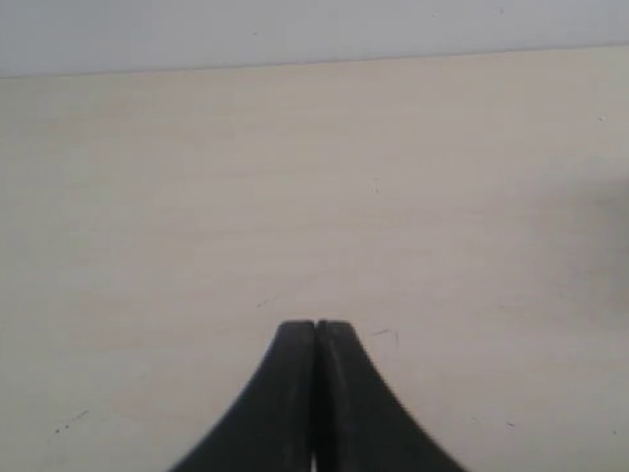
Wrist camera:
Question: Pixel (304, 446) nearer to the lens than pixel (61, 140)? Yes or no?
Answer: yes

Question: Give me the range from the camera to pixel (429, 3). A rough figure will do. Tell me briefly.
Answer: 61 cm from the camera.

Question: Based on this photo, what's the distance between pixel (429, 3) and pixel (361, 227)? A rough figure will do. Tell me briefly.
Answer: About 29 cm.

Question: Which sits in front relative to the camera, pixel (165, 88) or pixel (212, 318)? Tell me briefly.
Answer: Pixel (212, 318).

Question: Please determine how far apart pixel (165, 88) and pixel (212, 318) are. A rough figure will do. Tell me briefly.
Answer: The distance is about 32 cm.

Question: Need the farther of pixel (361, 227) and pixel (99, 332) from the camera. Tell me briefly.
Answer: It's pixel (361, 227).

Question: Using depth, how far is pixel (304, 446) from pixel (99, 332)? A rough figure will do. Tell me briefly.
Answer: Just about 31 cm.

